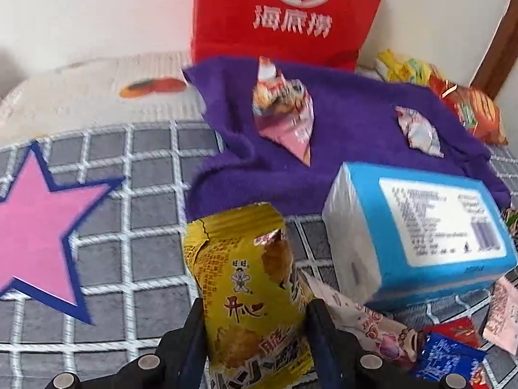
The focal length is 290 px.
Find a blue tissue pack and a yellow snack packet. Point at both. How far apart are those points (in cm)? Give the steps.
Blue tissue pack: at (421, 230), depth: about 16.0 cm
Yellow snack packet: at (250, 287), depth: about 9.0 cm
Difference across the image: about 10.4 cm
Depth difference = 16.0 - 9.0 = 7.0 cm
Distance = sqrt(difference across the image^2 + depth difference^2) = sqrt(10.4^2 + 7.0^2) = 12.5 cm
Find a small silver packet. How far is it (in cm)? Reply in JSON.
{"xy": [418, 130], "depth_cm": 29.8}
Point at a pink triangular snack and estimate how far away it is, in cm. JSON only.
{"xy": [285, 116], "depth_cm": 23.6}
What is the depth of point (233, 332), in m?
0.09
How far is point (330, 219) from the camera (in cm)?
20.6
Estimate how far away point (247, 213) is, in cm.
9.8
